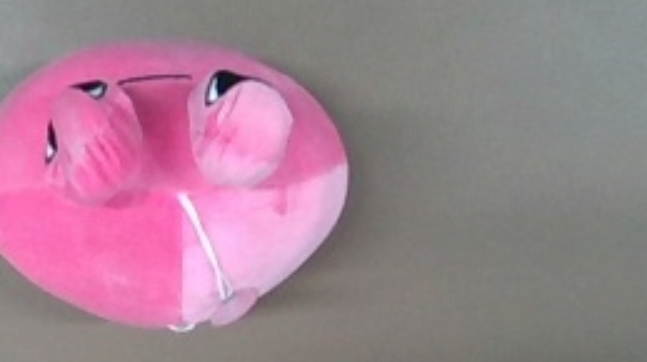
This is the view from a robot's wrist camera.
Prompt: How wide is the pink toy seen at (158, 181), so I know how far to open the claw?
Response: 16.6cm

Prompt: Range to the pink toy seen at (158, 181)?
Response: 42.8cm

